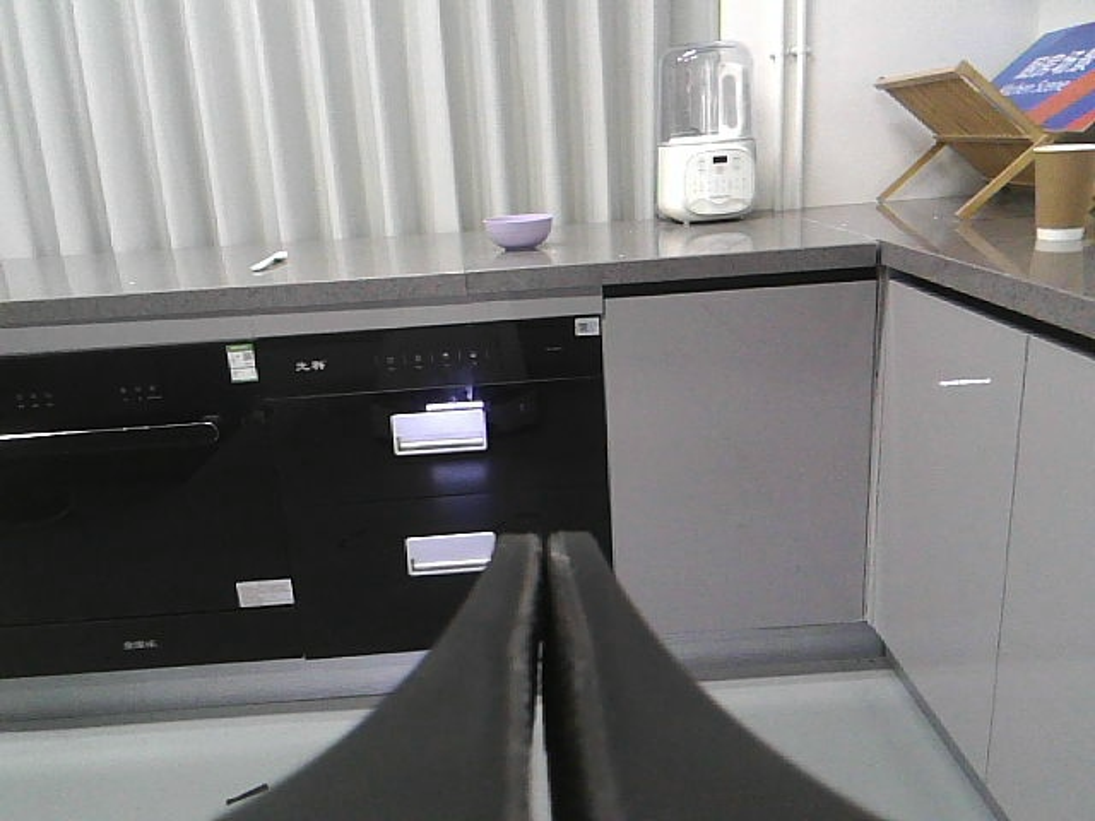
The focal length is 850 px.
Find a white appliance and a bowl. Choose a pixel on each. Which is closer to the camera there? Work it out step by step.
White appliance: at (705, 132), depth: about 181.2 cm
Bowl: at (519, 231), depth: about 155.1 cm
Depths: 155.1 < 181.2
Answer: bowl
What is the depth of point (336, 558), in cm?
154.6
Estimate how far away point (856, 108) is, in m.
1.93
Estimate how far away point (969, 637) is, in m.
1.21
